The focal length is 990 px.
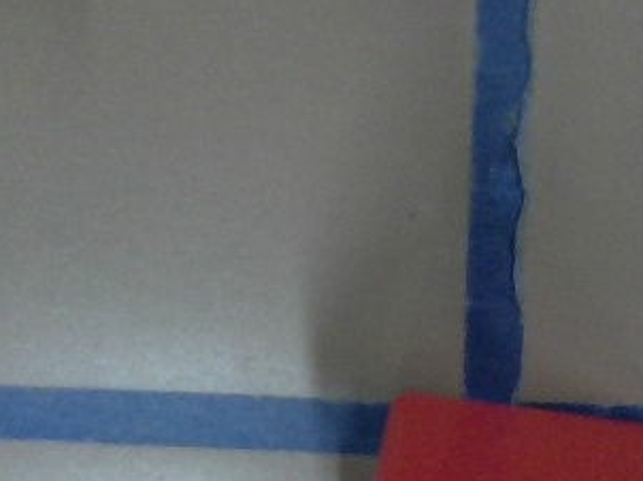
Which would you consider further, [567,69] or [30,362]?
[30,362]

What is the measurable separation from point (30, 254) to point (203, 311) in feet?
0.100

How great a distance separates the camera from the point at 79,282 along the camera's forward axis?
17.3 centimetres

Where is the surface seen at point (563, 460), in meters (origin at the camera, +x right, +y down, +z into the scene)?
(0.036, 0.032, 0.141)

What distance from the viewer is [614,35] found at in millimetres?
155

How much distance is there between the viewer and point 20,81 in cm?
17.0

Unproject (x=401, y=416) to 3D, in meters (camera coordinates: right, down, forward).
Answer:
(0.013, 0.028, 0.155)

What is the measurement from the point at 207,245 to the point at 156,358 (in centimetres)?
2.2

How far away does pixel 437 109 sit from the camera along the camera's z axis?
0.160 m

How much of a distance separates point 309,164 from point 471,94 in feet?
0.094

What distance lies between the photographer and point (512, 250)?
0.531 ft

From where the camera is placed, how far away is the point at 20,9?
168mm

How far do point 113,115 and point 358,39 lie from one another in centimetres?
4.2

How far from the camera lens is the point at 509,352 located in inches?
6.47

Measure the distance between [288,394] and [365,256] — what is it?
1.09 inches

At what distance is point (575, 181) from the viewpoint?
0.159 m

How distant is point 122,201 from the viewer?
17.0 centimetres

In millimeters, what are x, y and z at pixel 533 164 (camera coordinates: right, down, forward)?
(34, -12, 159)

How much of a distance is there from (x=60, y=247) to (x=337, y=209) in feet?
0.156
